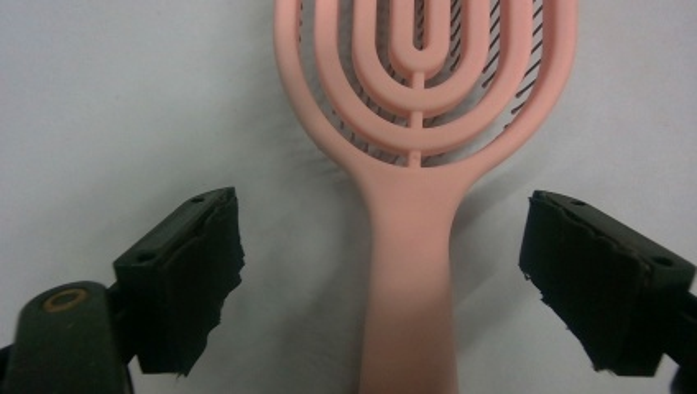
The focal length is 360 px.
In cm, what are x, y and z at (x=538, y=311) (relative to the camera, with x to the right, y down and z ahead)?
(5.9, 3.6, 11.1)

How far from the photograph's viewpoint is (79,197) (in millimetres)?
117

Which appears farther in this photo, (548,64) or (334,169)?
(334,169)

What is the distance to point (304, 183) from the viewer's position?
4.60 inches

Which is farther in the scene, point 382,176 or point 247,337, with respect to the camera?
point 247,337

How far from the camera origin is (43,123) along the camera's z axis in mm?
121

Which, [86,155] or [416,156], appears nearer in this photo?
[416,156]

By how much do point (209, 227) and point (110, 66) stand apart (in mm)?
87

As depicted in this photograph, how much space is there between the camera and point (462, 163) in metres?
0.088

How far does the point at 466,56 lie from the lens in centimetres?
8.6

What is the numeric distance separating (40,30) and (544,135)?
178 mm

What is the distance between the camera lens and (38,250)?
115mm

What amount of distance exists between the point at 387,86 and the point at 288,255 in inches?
2.37

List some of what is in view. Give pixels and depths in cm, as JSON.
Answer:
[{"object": "handle", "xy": [410, 278], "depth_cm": 8.8}]

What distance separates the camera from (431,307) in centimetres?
8.6

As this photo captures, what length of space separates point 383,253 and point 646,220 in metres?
0.090

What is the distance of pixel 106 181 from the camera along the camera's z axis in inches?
4.64

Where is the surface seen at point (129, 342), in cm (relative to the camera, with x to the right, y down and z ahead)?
(-3.9, 2.6, 6.2)
